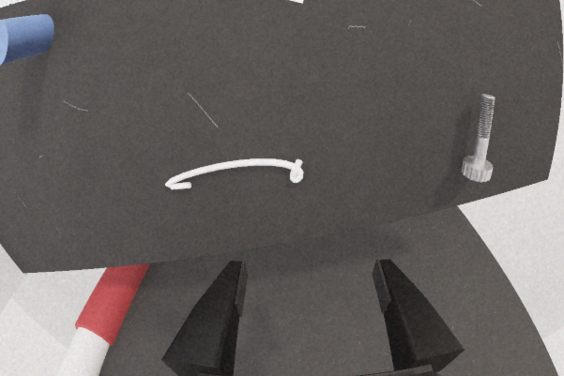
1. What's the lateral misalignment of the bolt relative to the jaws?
right 12.0 centimetres
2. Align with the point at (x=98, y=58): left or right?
left
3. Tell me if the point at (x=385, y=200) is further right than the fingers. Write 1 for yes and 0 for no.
1
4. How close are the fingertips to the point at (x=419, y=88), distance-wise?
12.9 centimetres
